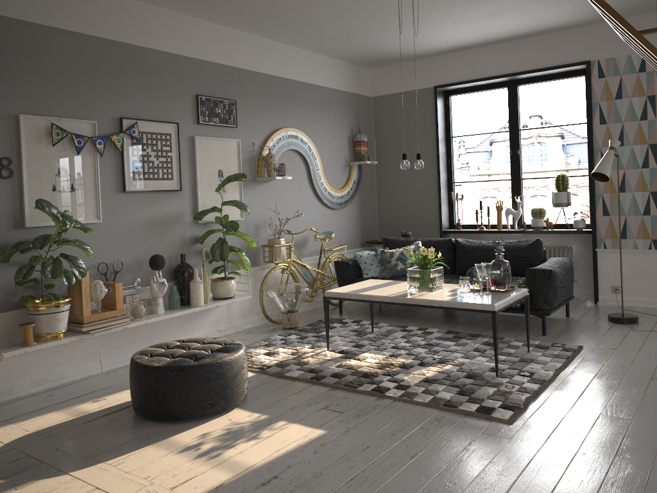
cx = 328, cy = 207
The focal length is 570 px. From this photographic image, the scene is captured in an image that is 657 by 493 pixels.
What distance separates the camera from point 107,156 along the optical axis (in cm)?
452

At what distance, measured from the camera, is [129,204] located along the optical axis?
467 centimetres

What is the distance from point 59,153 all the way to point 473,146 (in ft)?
122

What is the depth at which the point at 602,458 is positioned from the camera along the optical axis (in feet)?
8.76

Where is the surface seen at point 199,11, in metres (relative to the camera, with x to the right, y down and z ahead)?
(-1.16, -1.76, 5.10)

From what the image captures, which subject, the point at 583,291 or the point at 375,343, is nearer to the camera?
the point at 375,343

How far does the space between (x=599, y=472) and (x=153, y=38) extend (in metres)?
4.47

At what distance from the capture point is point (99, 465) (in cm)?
281

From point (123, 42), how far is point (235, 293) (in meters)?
2.52

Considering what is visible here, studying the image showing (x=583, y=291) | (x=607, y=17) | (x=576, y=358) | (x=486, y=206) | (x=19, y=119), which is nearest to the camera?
(x=607, y=17)

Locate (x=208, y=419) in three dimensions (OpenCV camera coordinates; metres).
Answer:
(-0.71, 1.25, 3.35)

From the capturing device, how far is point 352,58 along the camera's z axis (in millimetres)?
7112

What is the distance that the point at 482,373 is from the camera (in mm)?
3912

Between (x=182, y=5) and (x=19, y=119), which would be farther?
(x=182, y=5)

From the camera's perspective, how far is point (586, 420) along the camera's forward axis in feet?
10.2

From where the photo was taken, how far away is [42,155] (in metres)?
4.08

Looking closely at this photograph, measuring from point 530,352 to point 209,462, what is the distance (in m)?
2.68

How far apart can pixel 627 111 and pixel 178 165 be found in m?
4.59

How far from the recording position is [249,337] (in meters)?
5.32

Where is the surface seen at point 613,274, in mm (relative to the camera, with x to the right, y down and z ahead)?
(3043, 713, 6071)

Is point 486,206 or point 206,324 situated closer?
point 206,324

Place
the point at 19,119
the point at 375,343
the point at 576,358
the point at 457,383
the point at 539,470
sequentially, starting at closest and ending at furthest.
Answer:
the point at 539,470, the point at 457,383, the point at 19,119, the point at 576,358, the point at 375,343

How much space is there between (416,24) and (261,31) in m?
1.58
